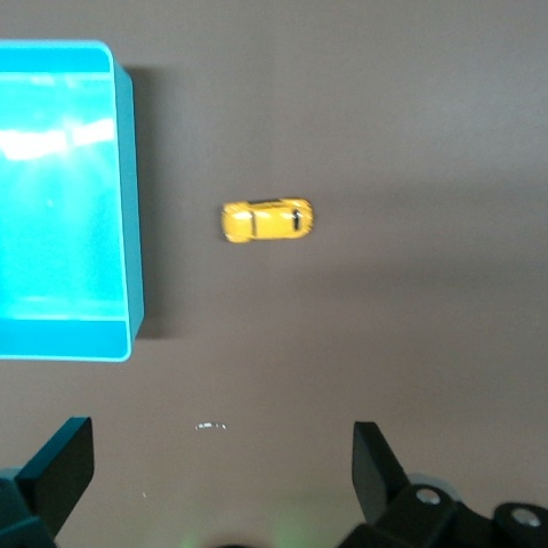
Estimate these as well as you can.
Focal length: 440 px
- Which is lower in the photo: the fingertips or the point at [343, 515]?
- the point at [343, 515]
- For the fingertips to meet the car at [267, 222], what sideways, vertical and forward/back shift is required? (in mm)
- right by 29mm, up by 97mm, forward by 367mm
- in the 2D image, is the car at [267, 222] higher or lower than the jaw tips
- higher
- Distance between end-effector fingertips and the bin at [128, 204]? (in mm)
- 378mm
